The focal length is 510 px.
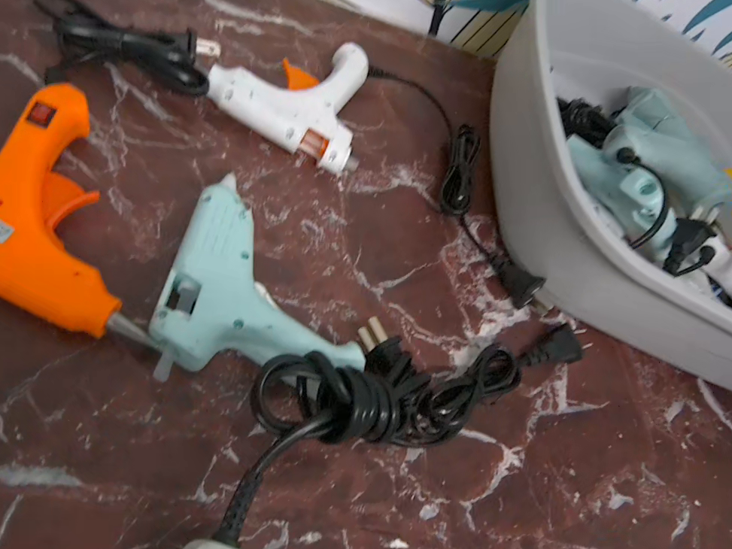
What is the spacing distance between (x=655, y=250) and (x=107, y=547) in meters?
0.44

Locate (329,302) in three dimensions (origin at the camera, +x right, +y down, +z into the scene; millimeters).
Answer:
(-24, 17, 315)

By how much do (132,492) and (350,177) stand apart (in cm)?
23.9

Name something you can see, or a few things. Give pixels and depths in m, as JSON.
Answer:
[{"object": "pale blue gun", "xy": [226, 284], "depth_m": 0.258}]

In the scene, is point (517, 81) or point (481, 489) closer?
point (481, 489)

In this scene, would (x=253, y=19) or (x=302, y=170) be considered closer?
(x=302, y=170)

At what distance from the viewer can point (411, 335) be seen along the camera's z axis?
1.101 ft

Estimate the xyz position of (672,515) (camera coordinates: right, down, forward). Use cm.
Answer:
(22.0, 16.4, 37.9)

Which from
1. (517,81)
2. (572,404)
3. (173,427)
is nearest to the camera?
(173,427)

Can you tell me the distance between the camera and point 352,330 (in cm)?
31.5

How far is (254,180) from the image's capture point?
0.33 meters

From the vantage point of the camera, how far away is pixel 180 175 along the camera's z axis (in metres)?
0.30

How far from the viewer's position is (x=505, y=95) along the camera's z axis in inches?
16.93

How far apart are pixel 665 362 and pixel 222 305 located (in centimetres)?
39.2

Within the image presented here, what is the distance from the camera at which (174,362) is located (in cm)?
25.2

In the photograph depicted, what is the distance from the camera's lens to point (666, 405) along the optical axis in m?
0.43

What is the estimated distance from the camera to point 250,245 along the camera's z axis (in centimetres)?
27.5

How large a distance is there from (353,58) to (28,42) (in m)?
0.22
